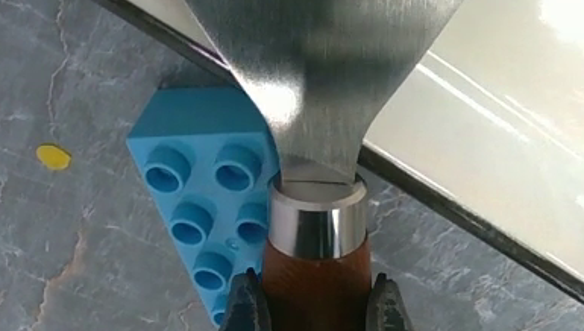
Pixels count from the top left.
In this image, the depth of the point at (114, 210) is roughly 0.186 meters.
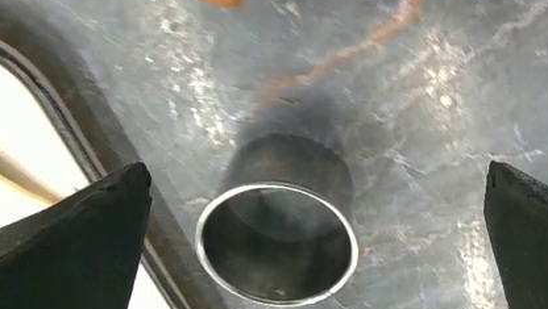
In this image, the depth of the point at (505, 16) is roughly 0.188 meters.
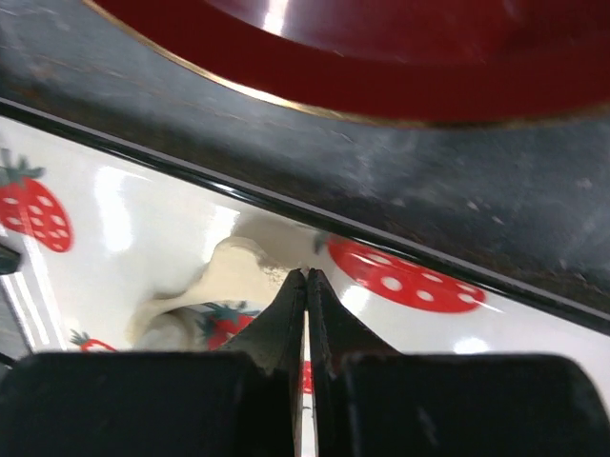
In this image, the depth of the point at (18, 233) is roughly 0.239 meters.
